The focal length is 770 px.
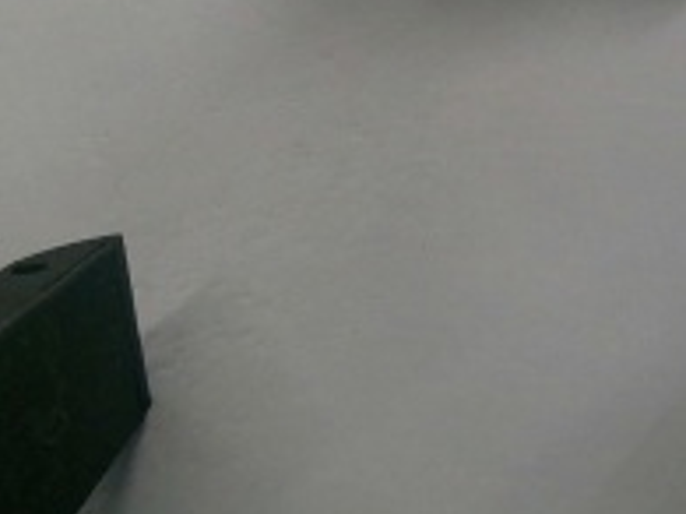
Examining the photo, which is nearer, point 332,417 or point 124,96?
point 332,417

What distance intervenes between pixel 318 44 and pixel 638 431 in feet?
0.25

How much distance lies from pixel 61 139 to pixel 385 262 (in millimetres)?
53

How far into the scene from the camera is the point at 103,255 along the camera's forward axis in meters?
0.08

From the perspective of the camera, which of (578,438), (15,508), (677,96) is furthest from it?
(677,96)

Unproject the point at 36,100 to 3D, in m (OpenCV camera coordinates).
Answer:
(-0.046, -0.024, 0.125)

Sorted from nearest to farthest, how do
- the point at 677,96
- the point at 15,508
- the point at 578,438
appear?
the point at 15,508, the point at 578,438, the point at 677,96

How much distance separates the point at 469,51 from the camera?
121 millimetres

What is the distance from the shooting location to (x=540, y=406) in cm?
9.5

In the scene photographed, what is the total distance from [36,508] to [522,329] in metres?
0.06

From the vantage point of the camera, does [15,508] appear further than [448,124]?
No

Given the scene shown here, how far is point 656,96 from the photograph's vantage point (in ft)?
0.37

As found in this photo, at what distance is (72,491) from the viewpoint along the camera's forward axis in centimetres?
7.8

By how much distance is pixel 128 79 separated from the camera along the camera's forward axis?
0.12 m

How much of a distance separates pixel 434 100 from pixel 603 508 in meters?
0.06

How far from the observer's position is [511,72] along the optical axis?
0.389ft

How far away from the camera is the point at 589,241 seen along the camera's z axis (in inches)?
4.11

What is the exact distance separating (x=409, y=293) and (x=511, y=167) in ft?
0.08

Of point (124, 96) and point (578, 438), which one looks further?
point (124, 96)

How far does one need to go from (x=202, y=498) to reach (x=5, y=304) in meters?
0.04

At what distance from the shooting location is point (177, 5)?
5.15 inches

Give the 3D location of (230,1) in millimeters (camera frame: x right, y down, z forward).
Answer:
(-18, -41, 130)

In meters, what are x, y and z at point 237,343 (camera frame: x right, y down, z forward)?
(-0.013, 0.011, 0.104)
